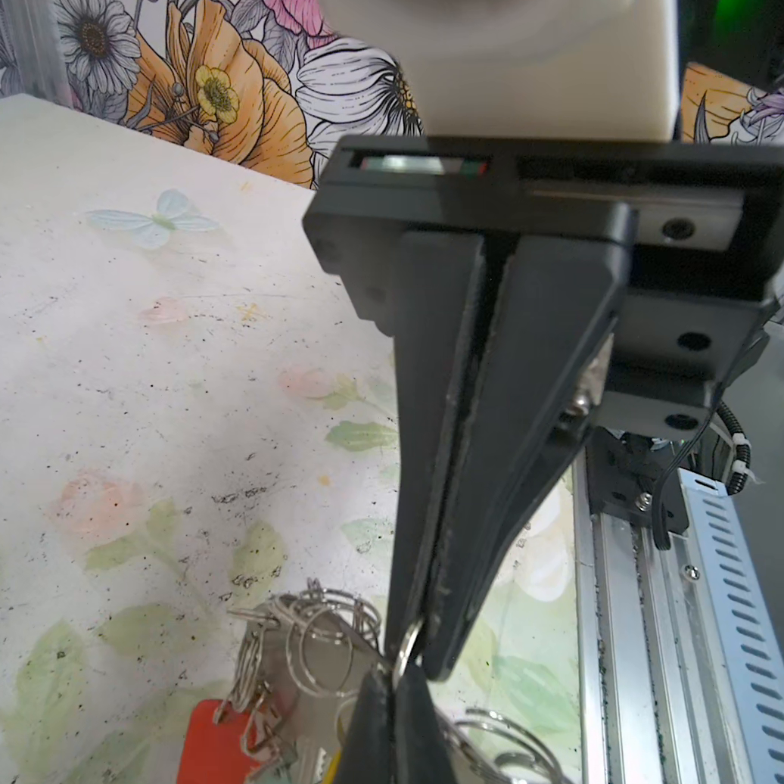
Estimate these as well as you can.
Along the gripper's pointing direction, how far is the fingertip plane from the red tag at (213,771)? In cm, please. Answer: Estimated 6.7 centimetres.
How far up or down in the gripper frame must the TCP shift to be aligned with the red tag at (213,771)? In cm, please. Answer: 13.5 centimetres down in the tool frame.
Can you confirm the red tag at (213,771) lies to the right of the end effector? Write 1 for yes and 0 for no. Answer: 0
